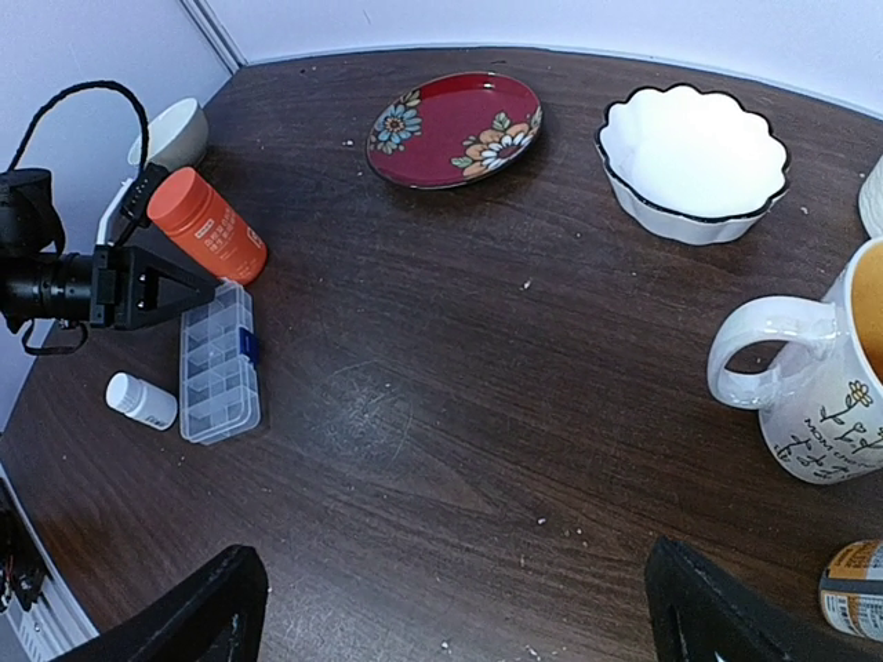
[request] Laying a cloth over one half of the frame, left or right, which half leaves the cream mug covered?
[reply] Right
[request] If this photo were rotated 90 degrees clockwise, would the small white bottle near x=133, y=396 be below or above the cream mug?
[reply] Above
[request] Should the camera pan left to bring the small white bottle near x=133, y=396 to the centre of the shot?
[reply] Yes
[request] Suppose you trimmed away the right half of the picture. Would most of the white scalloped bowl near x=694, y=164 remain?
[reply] No
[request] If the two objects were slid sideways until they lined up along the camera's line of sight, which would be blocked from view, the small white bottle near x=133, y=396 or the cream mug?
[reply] The small white bottle
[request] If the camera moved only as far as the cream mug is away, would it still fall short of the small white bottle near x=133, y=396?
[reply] Yes
